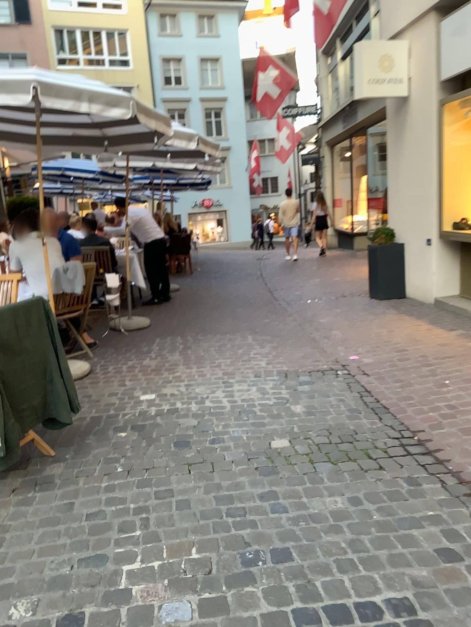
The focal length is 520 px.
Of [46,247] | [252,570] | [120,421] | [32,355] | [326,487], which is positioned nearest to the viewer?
[252,570]

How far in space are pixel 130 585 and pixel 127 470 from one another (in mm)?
836

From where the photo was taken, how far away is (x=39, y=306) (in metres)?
2.66

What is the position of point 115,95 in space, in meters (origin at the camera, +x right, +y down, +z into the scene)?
(-0.75, -1.33, 3.29)

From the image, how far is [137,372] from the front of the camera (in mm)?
4227

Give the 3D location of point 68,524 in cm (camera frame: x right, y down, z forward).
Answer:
(-69, 91, 218)

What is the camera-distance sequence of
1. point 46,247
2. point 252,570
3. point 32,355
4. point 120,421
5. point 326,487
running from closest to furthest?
point 252,570 → point 326,487 → point 32,355 → point 120,421 → point 46,247

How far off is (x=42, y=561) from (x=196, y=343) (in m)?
3.10

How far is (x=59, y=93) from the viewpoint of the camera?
10.3 feet

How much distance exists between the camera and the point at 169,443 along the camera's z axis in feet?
9.53

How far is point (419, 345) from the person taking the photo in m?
4.48

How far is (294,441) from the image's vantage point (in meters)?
2.90

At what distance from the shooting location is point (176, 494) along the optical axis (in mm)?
2365

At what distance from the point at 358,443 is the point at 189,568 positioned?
130 centimetres

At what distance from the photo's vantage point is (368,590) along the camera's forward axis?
176 centimetres

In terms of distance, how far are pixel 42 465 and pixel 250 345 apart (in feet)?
8.08

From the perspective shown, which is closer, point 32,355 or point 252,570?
point 252,570

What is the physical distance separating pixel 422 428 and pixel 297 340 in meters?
2.02

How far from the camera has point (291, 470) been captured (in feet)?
8.45

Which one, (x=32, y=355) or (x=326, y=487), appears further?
(x=32, y=355)

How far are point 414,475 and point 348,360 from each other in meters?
1.84

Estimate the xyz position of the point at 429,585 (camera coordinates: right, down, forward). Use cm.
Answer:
(66, 95, 178)
